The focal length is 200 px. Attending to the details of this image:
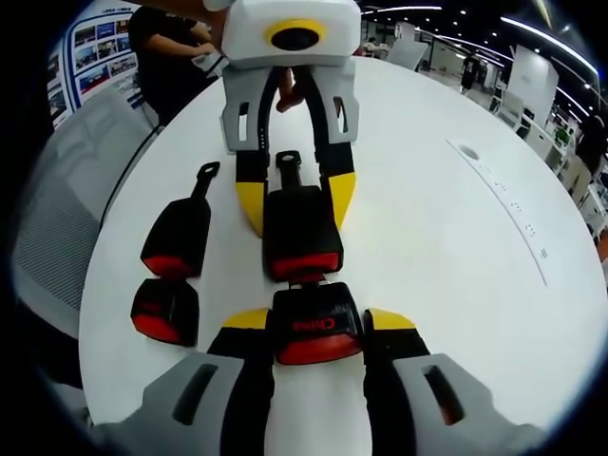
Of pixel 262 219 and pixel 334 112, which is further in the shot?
pixel 262 219

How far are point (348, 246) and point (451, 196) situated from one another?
0.148 metres

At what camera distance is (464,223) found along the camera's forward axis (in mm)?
167

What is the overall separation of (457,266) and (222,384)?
0.602 feet

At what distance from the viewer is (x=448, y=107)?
43.1 centimetres

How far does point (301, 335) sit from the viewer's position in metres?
0.092

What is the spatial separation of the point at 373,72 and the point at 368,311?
36.98 inches

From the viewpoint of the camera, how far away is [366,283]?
13.7cm

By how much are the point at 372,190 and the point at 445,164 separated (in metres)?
0.142

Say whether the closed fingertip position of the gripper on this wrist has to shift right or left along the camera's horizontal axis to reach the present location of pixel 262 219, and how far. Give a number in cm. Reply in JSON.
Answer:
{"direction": "left", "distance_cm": 4.0}

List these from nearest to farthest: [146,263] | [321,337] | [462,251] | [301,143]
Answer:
[321,337], [146,263], [462,251], [301,143]

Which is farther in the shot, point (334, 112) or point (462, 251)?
point (462, 251)

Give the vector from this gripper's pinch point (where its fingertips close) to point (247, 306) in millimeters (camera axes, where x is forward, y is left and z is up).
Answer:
(3, 48, 4)

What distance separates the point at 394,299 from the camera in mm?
128

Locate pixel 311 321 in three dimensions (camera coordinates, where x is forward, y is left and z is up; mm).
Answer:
(98, 0, -52)

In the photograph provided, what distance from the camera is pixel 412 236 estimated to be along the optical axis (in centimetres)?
16.1

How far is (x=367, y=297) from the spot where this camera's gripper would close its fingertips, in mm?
37

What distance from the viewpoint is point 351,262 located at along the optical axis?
148 mm

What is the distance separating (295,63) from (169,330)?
0.188 m

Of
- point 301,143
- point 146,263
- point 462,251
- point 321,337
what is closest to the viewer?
point 321,337

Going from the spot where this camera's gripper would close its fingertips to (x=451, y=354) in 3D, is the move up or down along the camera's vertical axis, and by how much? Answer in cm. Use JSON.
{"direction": "down", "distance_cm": 3.3}

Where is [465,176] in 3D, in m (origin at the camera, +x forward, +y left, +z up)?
(0.218, -0.219, 0.068)

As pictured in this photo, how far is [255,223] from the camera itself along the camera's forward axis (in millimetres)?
151

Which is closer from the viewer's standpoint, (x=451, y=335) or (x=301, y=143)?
(x=451, y=335)

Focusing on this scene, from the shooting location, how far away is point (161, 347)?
0.101m

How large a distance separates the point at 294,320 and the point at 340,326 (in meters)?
0.025

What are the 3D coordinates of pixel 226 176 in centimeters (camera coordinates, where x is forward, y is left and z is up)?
(21.8, 9.9, 5.6)
